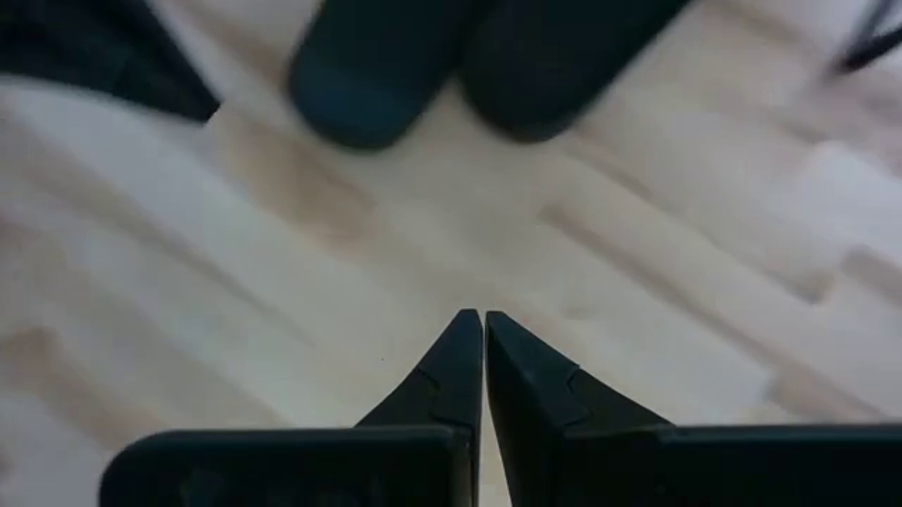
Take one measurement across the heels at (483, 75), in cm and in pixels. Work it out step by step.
Physical size ≈ 19.2 cm
Endpoints: (289, 75), (618, 75)
Apparent size = 618 − 289 = 329 px
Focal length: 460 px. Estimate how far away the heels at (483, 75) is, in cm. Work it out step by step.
Depth = focal length × physical size ÷ apparent size = 460 × 19.2 ÷ 329 = 26.8 cm
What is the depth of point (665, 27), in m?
0.272
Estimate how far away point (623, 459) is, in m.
0.042
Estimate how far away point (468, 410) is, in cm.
6.3
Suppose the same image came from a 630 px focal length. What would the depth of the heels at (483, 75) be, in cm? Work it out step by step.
Depth = focal length × physical size ÷ apparent size = 630 × 19.2 ÷ 329 = 36.8 cm
